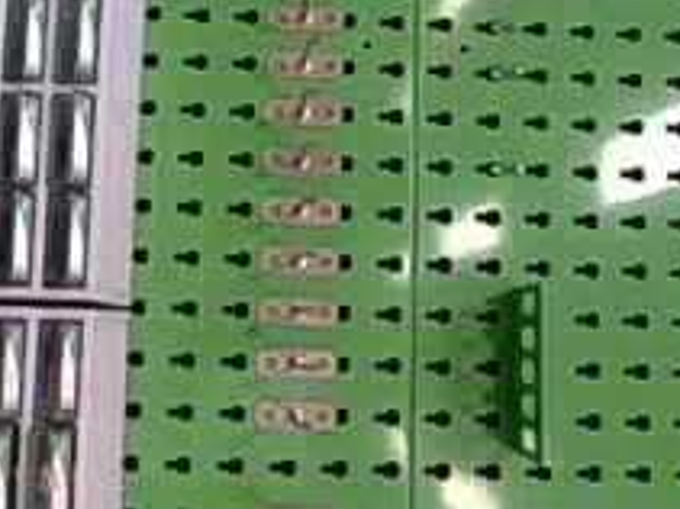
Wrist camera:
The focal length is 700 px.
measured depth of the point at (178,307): 0.675 m
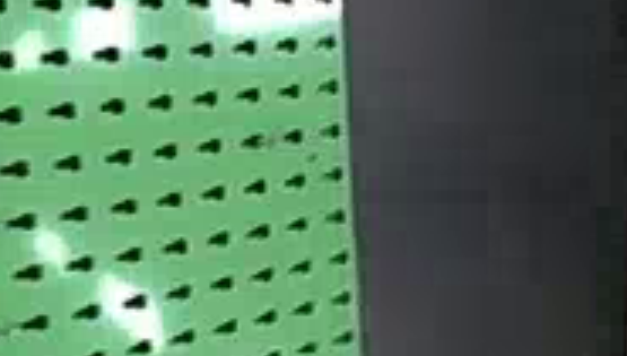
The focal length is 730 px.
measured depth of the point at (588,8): 1.124 m
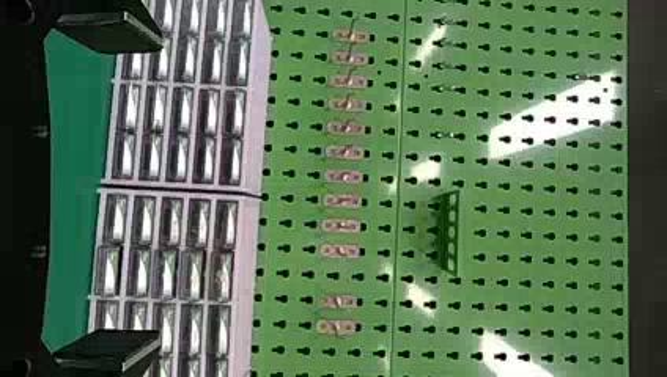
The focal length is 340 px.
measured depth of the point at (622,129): 0.726 m
